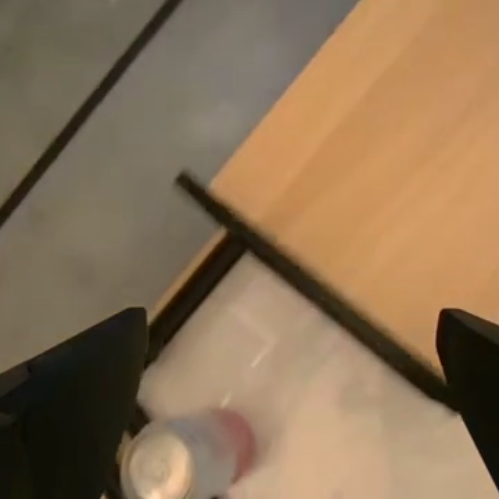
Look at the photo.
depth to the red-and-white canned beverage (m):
0.300
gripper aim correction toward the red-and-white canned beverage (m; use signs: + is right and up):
-0.044, -0.176
